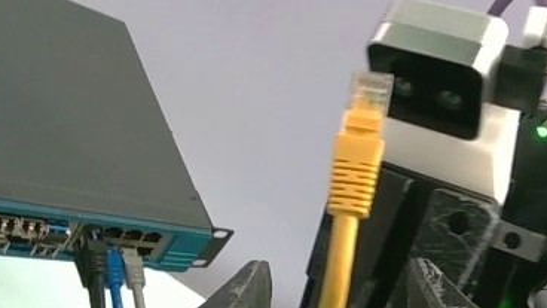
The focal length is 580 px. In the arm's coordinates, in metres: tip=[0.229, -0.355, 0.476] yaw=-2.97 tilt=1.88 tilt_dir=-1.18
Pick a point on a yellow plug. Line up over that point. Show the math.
Yellow plug: at (357, 154)
Going straight down, the gripper lands at: (326, 289)
Error right in the picture ≈ -0.008 m (measured parallel to the ground, though from here the point appears right of the landing spot)
Error up in the picture ≈ 0.027 m
Picture right, in the arm's axes = (cos(yaw), sin(yaw)) = (cos(-2.97), sin(-2.97)) = (-0.985, -0.171)
Picture up, in the arm's axes = (-sin(yaw), cos(yaw)) = (0.171, -0.985)
Move = error right · picture right + error up · picture up = -0.008 · (-0.985, -0.171) + 0.027 · (0.171, -0.985) = (0.012, -0.025) m
Goal = tip + move = (0.229, -0.355) + (0.012, -0.025) = (0.241, -0.380) m
Length of the move = √(0.012² + (-0.025)²) = 0.028 m
Already lined up (within 0.02 m)? 0.028 ≥ 0.02, so no
